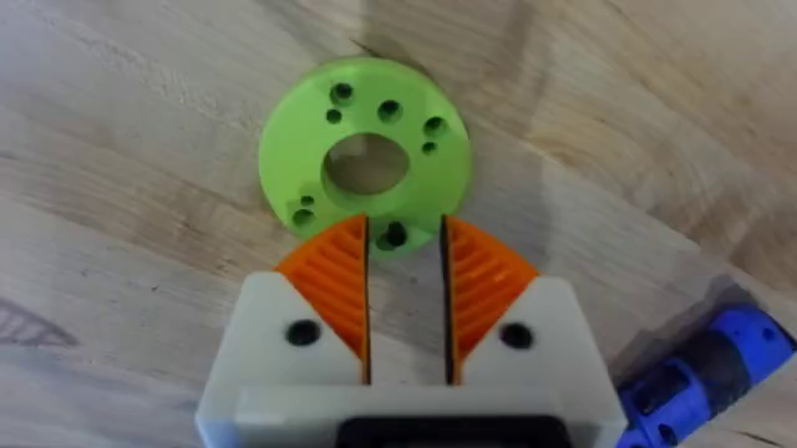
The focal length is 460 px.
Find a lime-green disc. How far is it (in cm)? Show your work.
Location: (364, 95)
Endpoints: (266, 126), (468, 181)
Span in the image = √((468 − 266)² + (181 − 126)²) = 209 px
Actual span ≈ 8.4 cm
Distance from the camera = focal length × actual span / span in the image = 460 × 8.4 / 209 = 18.5 cm
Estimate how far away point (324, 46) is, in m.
0.18
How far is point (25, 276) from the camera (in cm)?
22.4
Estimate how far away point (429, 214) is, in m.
0.20
